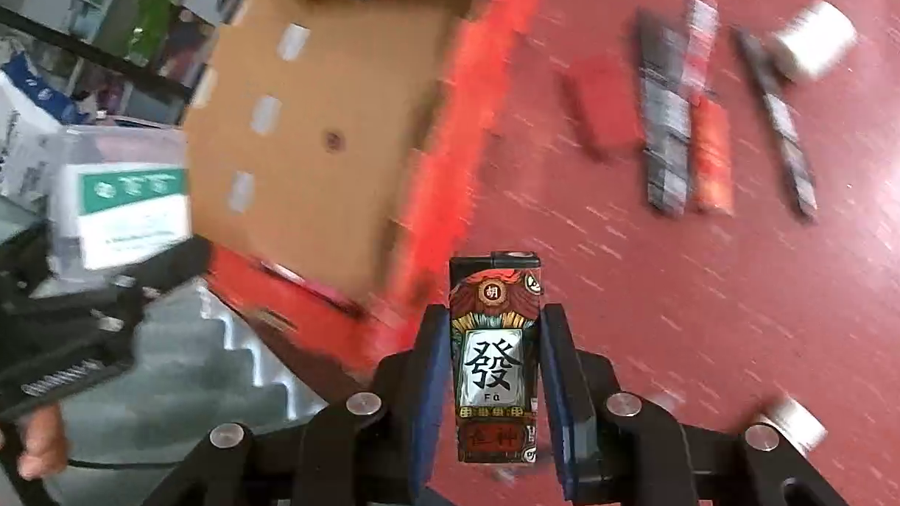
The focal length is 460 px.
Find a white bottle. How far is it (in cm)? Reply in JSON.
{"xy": [815, 39], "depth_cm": 22.0}
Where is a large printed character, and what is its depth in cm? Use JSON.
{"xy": [496, 360], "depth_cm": 11.1}
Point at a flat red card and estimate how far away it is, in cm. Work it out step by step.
Location: (602, 109)
Edges: (569, 113), (637, 100)
Span in the image = sqrt((637 - 569)**2 + (113 - 100)**2) = 69 px
True span ~ 4.6 cm
Depth = focal length * true span / span in the image = 460 * 4.6 / 69 = 30.7 cm
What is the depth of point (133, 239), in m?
0.133
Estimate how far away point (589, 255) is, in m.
0.278
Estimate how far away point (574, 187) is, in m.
0.289
